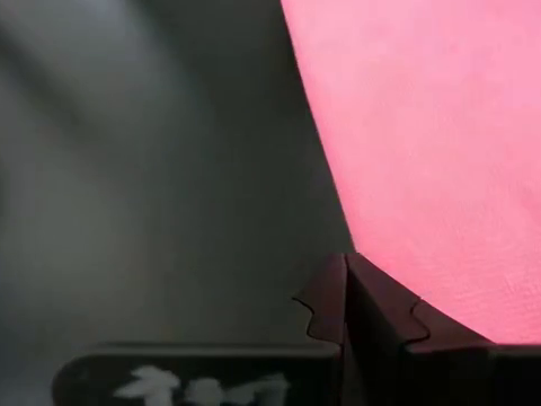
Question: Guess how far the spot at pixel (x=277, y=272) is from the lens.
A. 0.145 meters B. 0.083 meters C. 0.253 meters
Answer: A. 0.145 meters

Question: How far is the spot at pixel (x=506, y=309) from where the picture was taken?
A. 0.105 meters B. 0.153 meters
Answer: A. 0.105 meters

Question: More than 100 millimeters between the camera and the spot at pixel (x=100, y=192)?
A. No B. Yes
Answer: B. Yes

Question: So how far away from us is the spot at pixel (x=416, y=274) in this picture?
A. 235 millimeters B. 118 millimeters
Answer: B. 118 millimeters

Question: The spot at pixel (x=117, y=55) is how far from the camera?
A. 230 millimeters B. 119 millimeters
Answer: A. 230 millimeters

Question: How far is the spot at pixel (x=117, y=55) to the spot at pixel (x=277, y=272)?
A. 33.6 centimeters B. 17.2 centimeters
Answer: B. 17.2 centimeters

